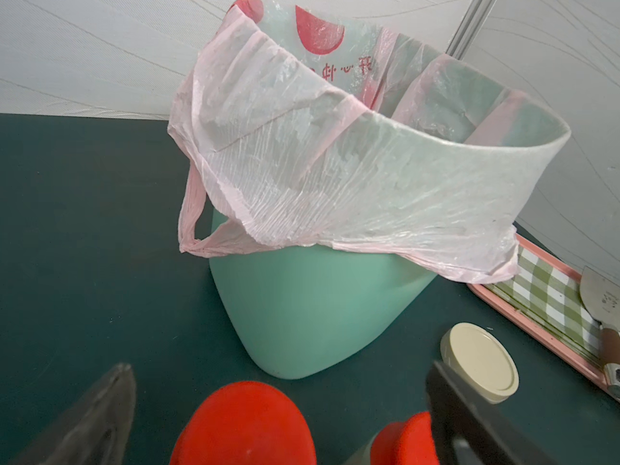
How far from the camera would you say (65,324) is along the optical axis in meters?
0.278

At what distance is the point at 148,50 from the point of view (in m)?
0.458

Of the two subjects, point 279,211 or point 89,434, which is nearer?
point 89,434

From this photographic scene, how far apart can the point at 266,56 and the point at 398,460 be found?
0.207 m

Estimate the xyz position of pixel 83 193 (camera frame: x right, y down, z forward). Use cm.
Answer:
(-28.6, -4.6, 37.8)

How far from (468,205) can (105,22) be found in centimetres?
50.6

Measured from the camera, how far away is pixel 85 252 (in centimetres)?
32.9

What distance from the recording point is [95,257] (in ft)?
1.082

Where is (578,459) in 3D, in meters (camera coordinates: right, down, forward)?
(0.267, 0.211, 0.374)

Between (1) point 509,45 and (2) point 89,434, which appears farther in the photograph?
(1) point 509,45

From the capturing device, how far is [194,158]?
19.2cm

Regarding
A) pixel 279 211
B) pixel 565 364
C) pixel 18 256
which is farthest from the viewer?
pixel 565 364

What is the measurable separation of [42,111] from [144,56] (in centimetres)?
17.5

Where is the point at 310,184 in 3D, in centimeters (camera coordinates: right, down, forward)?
(0.0, -2.4, 16.4)

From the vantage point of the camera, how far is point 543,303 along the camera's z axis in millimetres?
525

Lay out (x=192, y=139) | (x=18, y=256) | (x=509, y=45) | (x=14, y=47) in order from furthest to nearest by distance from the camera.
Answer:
(x=509, y=45), (x=14, y=47), (x=18, y=256), (x=192, y=139)

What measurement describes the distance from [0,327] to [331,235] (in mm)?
299

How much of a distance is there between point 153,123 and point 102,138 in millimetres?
94

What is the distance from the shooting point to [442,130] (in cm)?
30.9

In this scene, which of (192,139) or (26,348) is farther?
(26,348)

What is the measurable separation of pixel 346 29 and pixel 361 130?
21.1 centimetres

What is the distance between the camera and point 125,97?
1.606 ft

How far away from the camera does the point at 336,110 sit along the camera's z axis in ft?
0.473
